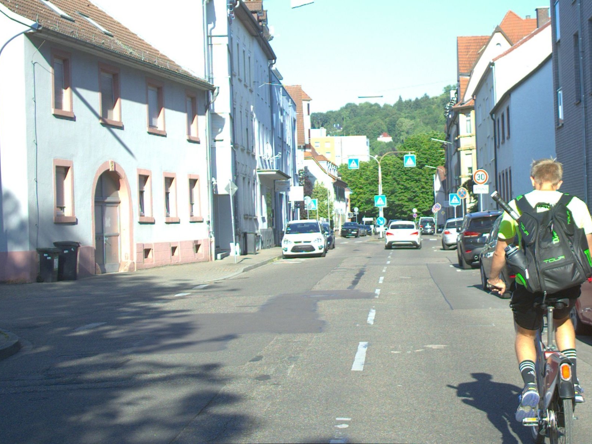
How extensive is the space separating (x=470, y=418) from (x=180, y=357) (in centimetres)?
563

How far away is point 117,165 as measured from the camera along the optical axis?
127 ft

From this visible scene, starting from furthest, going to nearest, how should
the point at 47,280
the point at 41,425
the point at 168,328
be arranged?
the point at 47,280 → the point at 168,328 → the point at 41,425

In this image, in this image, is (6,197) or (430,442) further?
(6,197)

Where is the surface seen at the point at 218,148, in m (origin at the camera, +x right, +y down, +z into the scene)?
(-2.95, -2.81, 48.66)

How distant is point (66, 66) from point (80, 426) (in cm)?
2687

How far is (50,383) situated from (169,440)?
430cm

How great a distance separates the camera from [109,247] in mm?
37972

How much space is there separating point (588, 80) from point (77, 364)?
25.3 meters

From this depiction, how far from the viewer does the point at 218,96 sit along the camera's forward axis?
49.0 m

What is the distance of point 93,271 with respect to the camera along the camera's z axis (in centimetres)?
3668

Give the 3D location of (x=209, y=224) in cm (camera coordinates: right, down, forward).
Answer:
(-320, 8, 4729)

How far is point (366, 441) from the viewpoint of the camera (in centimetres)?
870

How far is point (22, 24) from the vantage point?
110ft

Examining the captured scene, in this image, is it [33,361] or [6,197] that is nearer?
[33,361]

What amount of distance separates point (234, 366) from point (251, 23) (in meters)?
48.9

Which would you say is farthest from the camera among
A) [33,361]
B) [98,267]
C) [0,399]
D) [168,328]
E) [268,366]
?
[98,267]

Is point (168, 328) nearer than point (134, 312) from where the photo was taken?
Yes

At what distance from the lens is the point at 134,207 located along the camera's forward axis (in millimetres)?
40716

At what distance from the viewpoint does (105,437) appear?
30.1 ft

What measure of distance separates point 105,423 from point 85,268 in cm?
2517

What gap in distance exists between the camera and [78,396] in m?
11.6

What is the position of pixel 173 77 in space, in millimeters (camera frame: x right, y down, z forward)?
(-4245, -4979, 44037)
